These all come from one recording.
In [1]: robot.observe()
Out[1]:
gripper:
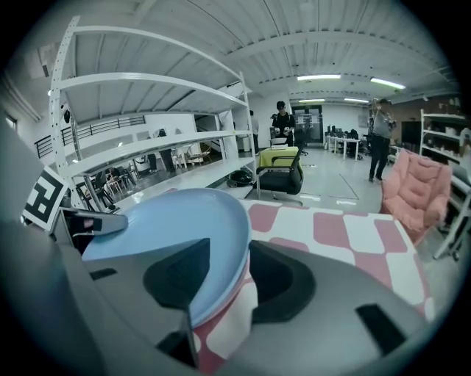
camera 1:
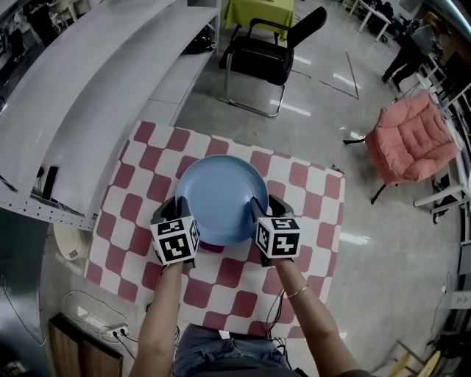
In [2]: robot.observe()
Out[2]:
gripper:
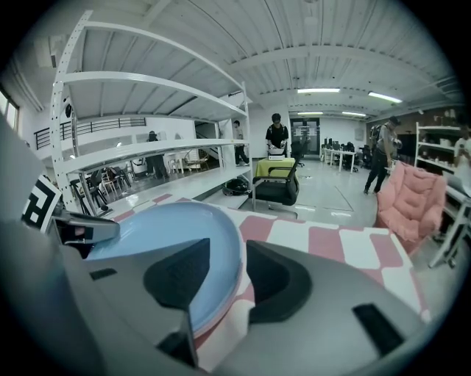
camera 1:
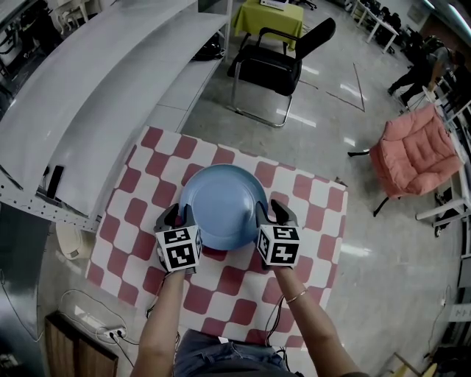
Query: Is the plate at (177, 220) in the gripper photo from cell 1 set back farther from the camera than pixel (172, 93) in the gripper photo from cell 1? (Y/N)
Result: N.
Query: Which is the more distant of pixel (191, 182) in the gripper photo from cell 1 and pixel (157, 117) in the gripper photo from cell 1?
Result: Pixel (157, 117) in the gripper photo from cell 1.
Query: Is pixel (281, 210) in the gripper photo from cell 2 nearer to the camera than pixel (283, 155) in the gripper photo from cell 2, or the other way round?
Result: Pixel (281, 210) in the gripper photo from cell 2.
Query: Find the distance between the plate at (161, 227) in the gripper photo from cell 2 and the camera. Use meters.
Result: About 0.192 m.
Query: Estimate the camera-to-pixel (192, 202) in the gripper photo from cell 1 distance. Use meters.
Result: About 0.189 m.
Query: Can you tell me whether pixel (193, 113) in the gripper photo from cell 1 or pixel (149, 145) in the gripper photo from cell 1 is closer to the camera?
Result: Pixel (149, 145) in the gripper photo from cell 1.
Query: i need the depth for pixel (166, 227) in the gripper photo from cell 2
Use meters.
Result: About 0.196 m.
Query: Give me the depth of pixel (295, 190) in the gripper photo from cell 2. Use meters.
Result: About 1.034 m.
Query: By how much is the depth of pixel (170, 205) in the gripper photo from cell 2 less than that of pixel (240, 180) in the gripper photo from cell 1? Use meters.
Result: 1.538 m.
